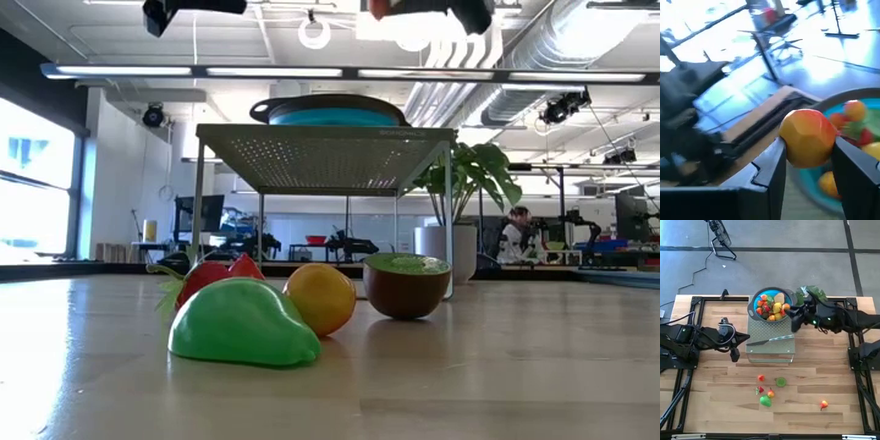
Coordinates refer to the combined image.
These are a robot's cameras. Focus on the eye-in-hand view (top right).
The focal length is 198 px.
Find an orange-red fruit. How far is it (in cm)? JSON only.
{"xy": [806, 137], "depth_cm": 9.4}
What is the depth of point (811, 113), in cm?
10.0
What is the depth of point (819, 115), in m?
0.10
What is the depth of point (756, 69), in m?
3.44
